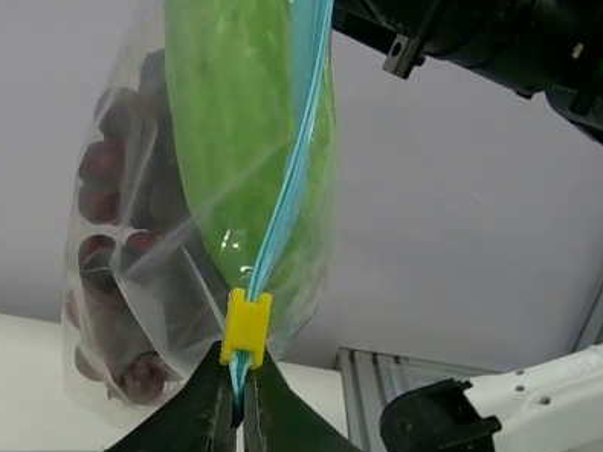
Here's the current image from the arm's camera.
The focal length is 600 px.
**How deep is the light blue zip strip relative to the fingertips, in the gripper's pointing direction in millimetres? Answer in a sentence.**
The gripper's remaining advance to be level with the light blue zip strip is 57 mm.

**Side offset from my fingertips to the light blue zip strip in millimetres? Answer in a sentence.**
Laterally, the light blue zip strip lies away from the gripper tips by 17 mm to the right.

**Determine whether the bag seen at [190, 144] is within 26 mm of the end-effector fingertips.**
No.

